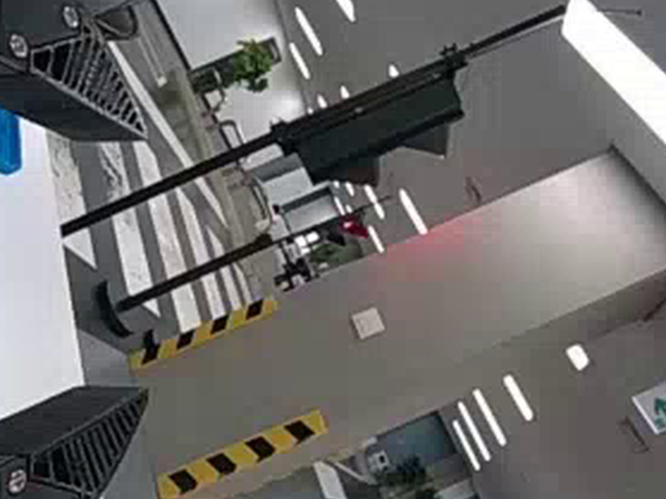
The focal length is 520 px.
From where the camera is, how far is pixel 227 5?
6.85 metres

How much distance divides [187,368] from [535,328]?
1.64m

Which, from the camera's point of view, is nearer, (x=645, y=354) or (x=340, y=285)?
(x=340, y=285)

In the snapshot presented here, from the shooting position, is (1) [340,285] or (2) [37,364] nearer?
(2) [37,364]

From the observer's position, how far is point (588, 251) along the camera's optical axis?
2.43 m

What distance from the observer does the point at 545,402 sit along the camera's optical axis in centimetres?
529.9

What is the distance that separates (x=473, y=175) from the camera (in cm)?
466.8

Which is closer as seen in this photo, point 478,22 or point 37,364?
point 37,364

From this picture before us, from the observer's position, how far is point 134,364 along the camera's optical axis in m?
2.55

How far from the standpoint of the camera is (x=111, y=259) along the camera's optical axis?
288.8 cm

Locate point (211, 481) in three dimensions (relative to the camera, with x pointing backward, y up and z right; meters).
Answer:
(-2.279, -1.036, -0.544)

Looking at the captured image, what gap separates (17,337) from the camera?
1.675 feet

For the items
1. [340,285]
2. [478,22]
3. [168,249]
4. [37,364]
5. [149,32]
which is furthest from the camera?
[149,32]

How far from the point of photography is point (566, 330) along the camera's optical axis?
2.56 m

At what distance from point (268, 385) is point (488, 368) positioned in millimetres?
1102

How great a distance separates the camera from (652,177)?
98.49 inches

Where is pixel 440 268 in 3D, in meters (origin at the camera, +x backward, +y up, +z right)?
(-2.527, -0.095, 0.521)

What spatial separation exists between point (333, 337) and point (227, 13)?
5876mm

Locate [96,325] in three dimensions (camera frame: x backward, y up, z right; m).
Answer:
(-2.414, -0.361, -1.113)

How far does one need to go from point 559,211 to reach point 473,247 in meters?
0.46

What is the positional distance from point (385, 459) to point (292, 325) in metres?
9.45

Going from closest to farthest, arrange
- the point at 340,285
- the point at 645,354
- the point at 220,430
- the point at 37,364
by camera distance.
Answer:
1. the point at 37,364
2. the point at 220,430
3. the point at 340,285
4. the point at 645,354

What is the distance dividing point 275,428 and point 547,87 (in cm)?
245.5
